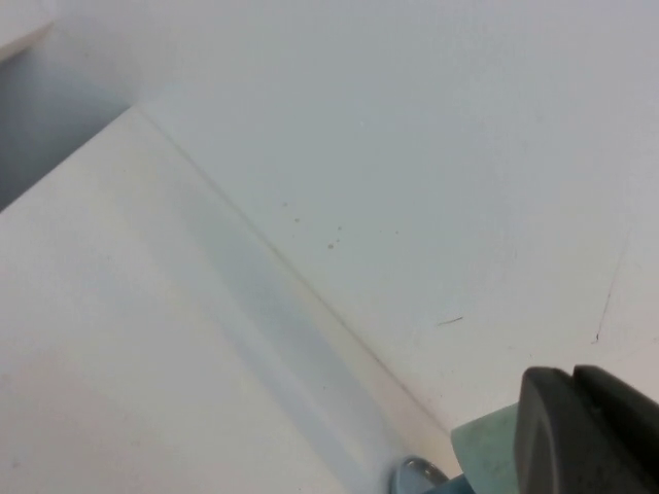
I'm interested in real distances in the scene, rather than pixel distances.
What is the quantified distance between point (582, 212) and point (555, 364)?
0.17 metres

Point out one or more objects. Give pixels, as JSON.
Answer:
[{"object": "green cup", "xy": [489, 453]}]

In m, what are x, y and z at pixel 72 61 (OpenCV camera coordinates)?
(-0.210, -0.162, 0.522)

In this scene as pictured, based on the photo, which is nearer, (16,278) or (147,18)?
(16,278)

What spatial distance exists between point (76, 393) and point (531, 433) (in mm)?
250

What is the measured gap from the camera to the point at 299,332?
532 mm

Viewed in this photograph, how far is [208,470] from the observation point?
33.9 centimetres

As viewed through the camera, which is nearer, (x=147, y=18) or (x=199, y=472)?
(x=199, y=472)

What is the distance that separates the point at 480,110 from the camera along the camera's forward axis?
52.7cm

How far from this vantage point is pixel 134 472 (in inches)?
11.72

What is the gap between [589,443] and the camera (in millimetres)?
83

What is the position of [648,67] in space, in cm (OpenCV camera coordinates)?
(26.1, -15.2, 50.6)

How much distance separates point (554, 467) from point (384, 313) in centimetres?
54.1

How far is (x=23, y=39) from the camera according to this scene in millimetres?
467

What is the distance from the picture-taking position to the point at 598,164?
0.54 meters

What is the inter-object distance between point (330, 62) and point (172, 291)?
0.24m

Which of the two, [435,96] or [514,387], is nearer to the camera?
[435,96]

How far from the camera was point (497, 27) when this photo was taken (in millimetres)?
502
